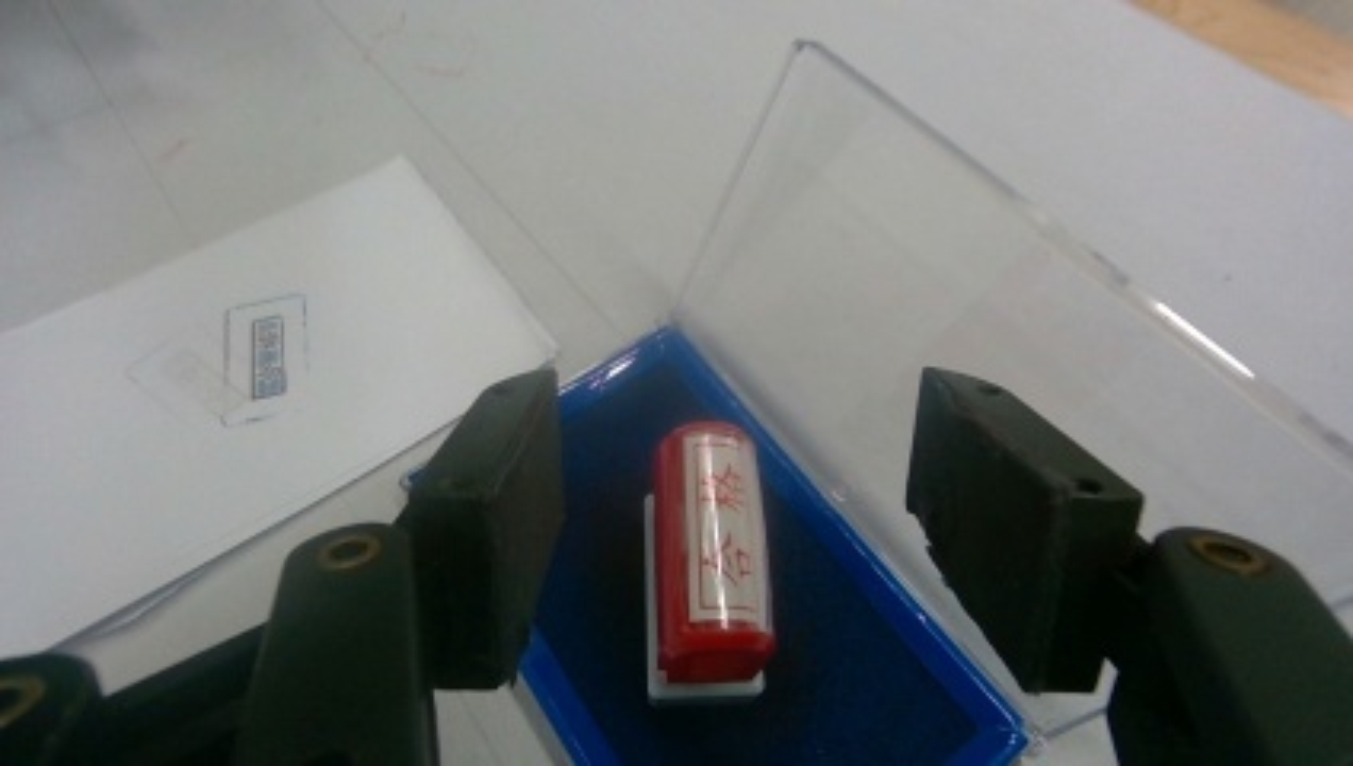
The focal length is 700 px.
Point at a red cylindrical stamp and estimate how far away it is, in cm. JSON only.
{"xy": [716, 639], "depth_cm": 12.5}
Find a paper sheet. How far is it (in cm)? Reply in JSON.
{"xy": [218, 390], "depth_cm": 20.0}
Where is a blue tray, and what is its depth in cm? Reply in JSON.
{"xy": [875, 697], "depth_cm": 15.1}
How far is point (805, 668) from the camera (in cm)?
15.4
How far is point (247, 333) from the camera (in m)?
0.211
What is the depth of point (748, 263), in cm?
23.4
